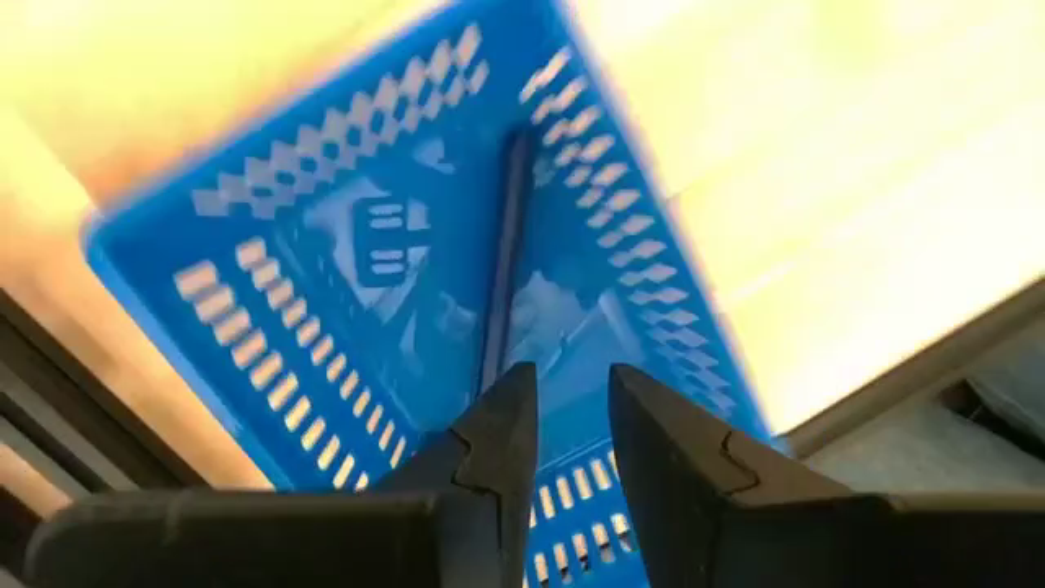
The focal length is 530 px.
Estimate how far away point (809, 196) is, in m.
0.187
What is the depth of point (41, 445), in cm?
17.7
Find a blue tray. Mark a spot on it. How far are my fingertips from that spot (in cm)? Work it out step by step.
Where the fingertips would meet: pixel (575, 391), depth ≈ 11.0 cm
Blue tray: pixel (296, 263), depth ≈ 17.6 cm
Ahead = object depth - fingertip depth = 17.6 - 11.0 = 6.6 cm
Right of the fingertips ≈ -8.7 cm
Down from the fingertips ≈ -3.1 cm
Distance = sqrt(ahead^2 + right^2 + down^2) = sqrt(6.6^2 + (-8.7)^2 + (-3.1)^2) = 11.4 cm
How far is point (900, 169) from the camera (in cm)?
18.7
